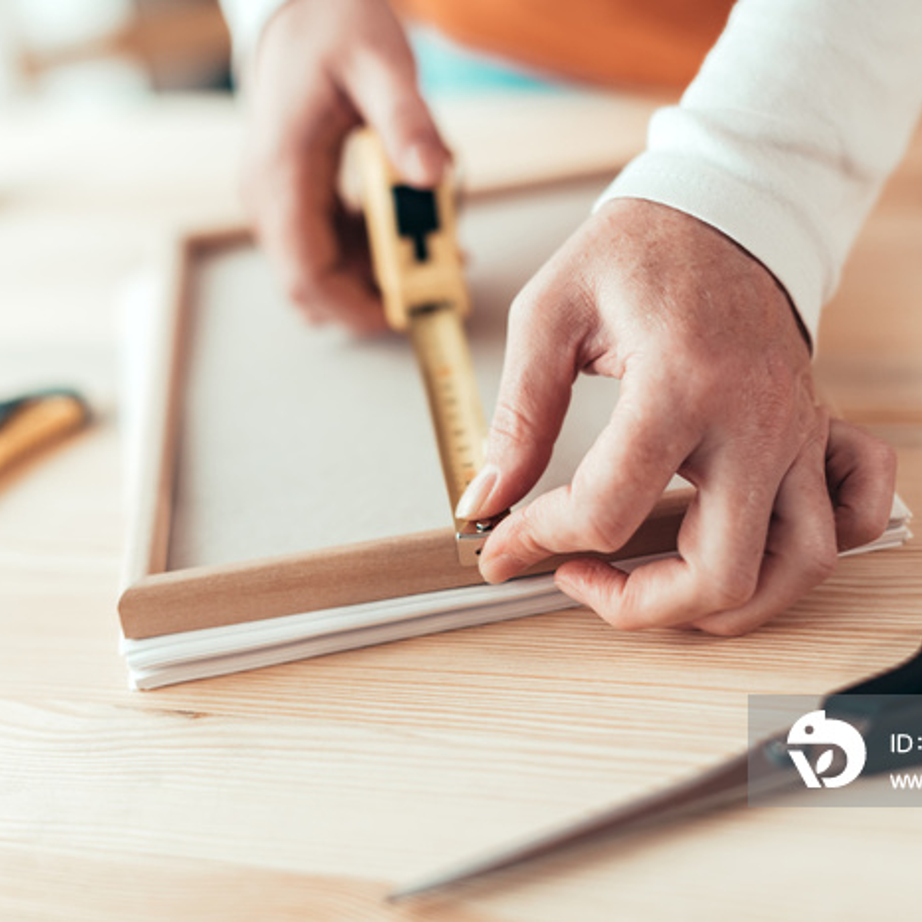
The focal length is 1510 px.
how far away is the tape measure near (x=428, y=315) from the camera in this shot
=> 50.6 cm
